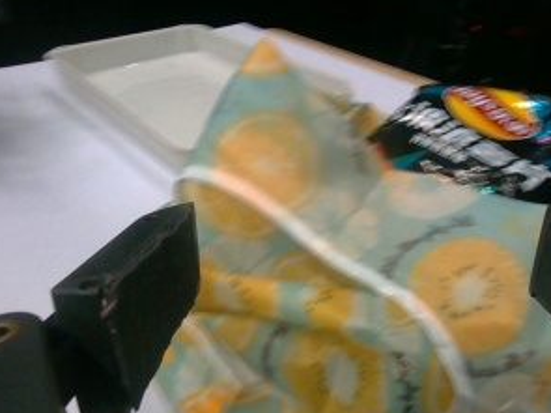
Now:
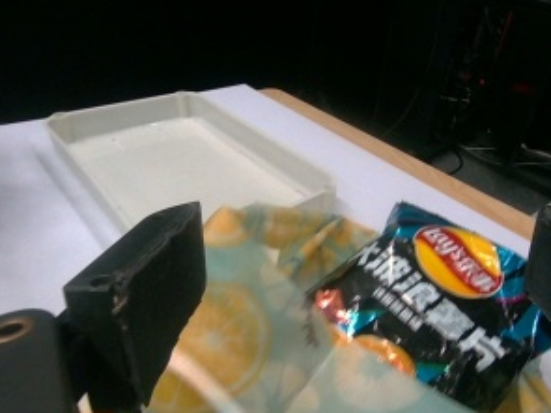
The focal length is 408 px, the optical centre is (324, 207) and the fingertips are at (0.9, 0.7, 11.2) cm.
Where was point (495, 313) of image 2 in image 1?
[535, 149]
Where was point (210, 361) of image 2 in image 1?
[266, 183]
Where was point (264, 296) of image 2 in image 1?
[312, 123]
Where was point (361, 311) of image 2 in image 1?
[403, 155]
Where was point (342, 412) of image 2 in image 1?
[401, 223]
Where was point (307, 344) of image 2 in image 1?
[357, 172]
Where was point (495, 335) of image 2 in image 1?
[539, 163]
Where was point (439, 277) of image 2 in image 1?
[476, 123]
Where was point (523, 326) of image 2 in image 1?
out of view
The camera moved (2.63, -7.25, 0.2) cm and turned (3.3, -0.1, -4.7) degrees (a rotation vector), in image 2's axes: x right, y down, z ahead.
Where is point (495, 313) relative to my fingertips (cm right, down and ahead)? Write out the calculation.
Same point in image 1: (535, 149)
Lens distortion: small
Corrected for the turn = (535, 149) rotated by (-3.3, 0.1, 4.7) degrees = (538, 190)
Disparity in y = 190 − 313 = -123 px
Pixels from centre = 190 − 207 = -17 px
Depth = (focal length × move down − pixels from centre × move ahead) / disparity = (408 × (-7.25) − (-17) × 0.2) / (-123) = (-2958 − (-3.4)) / (-123) = -2954.6 / (-123) = 24.0 cm
Right of the camera ≈ 10.2 cm
Down from the camera ≈ 6.4 cm
From the fingertips = (right, down, depth) − fingertips = (10.2, 6.4, 24.0) − (0.9, 0.7, 11.2) = (9.3, 5.7, 12.8) cm
Would the fingertips close on that exact spot? no
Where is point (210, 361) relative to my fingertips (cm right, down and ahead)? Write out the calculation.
Same point in image 1: (266, 183)
Lens distortion: small
Corrected for the turn = (266, 183) rotated by (-3.3, 0.1, 4.7) degrees = (268, 202)
Disparity in y = 202 − 361 = -159 px
Pixels from centre = 202 − 207 = -5 px
Depth = (focal length × move down − pixels from centre × move ahead) / disparity = (408 × (-7.25) − (-5) × 0.2) / (-159) = (-2958 − (-1)) / (-159) = -2957 / (-159) = 18.6 cm
Right of the camera = (x − centre x) × depth / focal length = (210 − 324) × 18.6 / 408 = -5.2 cm
Down from the camera = (y − centre y) × depth / focal length = (361 − 207) × 18.6 / 408 = 7.0 cm
From the fingertips = (right, down, depth) − fingertips = (-5.2, 7.0, 18.6) − (0.9, 0.7, 11.2) = (-6.1, 6.3, 7.4) cm
Would the fingertips close on that exact spot? no
